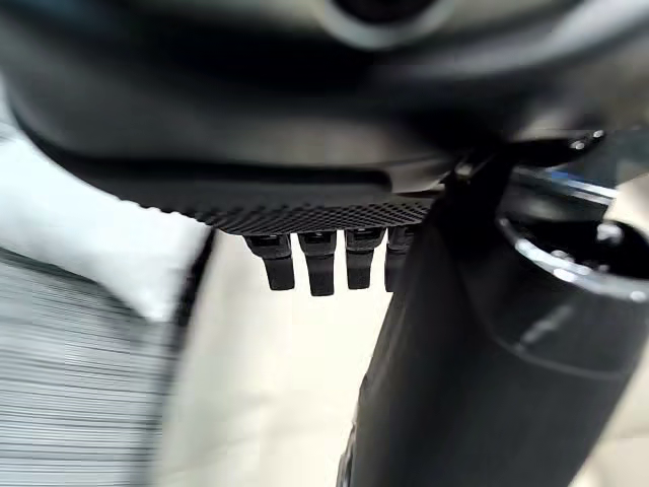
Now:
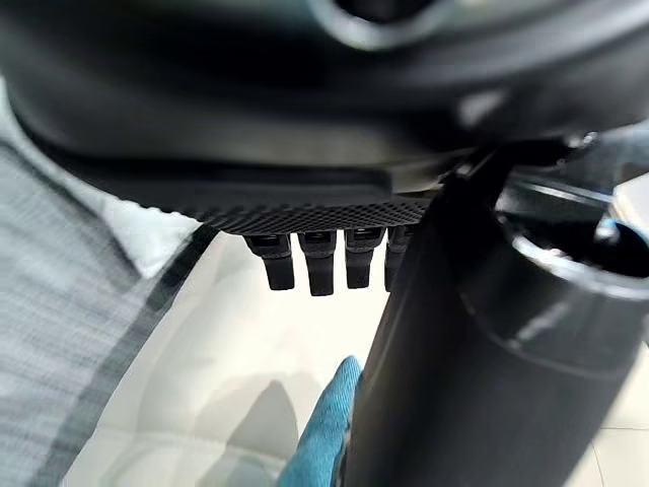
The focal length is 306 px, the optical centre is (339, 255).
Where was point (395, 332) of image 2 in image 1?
on the gripper
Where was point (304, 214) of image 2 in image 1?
on the gripper
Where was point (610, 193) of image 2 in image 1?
moved
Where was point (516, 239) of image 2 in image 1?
on the gripper
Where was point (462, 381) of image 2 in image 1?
on the gripper
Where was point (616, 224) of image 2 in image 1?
on the gripper
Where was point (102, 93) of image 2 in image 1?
on the gripper
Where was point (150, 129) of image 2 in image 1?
on the gripper
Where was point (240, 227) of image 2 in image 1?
on the gripper
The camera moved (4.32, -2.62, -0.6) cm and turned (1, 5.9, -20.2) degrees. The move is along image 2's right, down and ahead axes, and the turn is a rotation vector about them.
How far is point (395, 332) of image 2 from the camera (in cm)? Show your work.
Match in image 1: it moves with the camera, so can't triangulate
Estimated depth ≈ 7.4 cm
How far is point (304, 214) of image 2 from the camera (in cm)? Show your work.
Match in image 1: it moves with the camera, so can't triangulate
Estimated depth ≈ 8.1 cm
